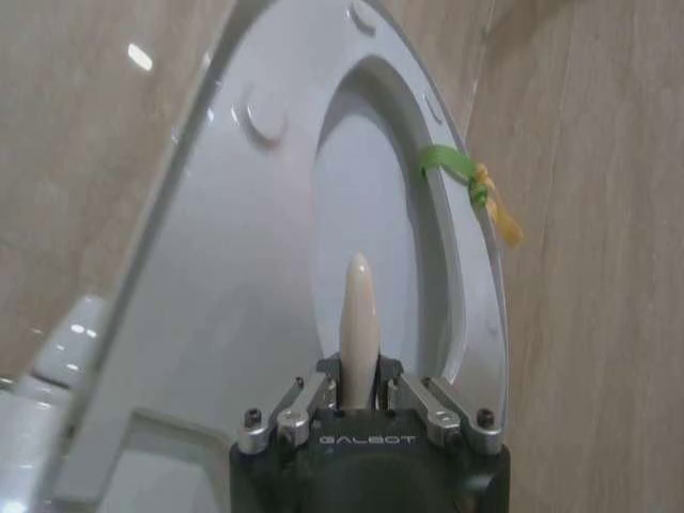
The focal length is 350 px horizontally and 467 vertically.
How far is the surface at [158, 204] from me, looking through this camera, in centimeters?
20.0 centimeters
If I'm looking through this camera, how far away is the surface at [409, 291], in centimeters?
43.0 centimeters
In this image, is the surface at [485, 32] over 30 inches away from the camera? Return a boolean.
true
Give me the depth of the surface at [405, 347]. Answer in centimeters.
41.3 centimeters
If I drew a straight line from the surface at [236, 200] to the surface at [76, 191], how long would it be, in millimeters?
293 millimeters
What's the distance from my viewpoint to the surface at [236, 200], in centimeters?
22.3 centimeters
